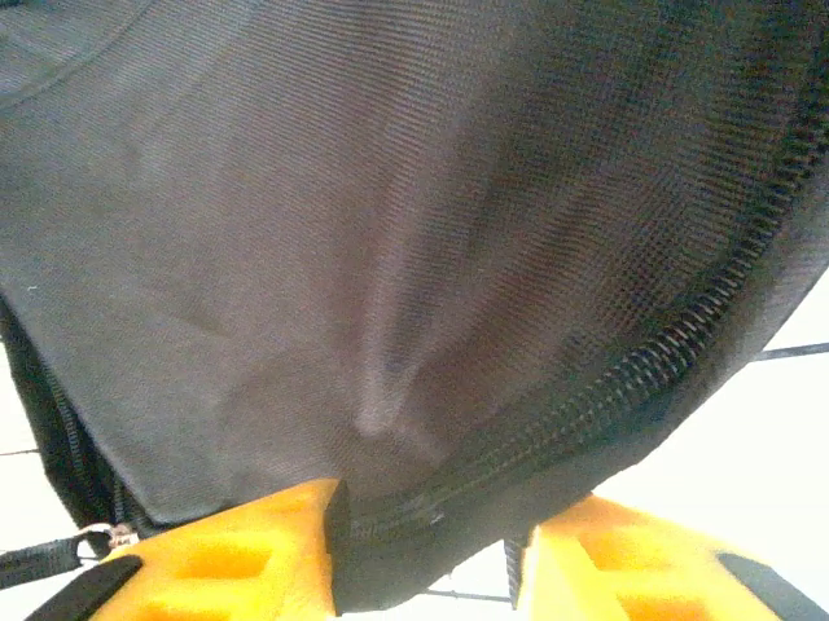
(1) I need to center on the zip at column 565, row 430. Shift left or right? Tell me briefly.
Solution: right
